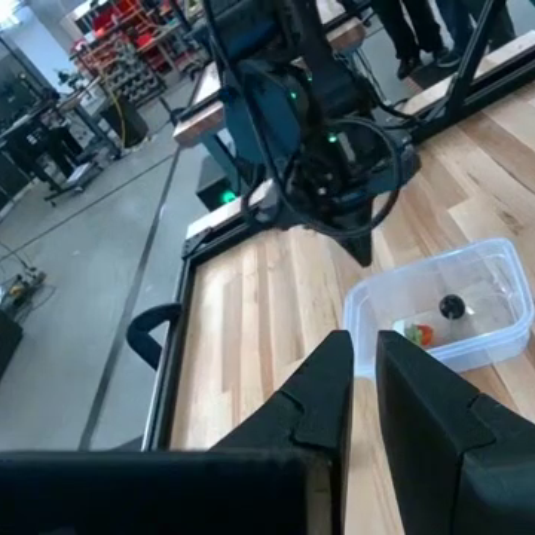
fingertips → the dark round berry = 38.1 centimeters
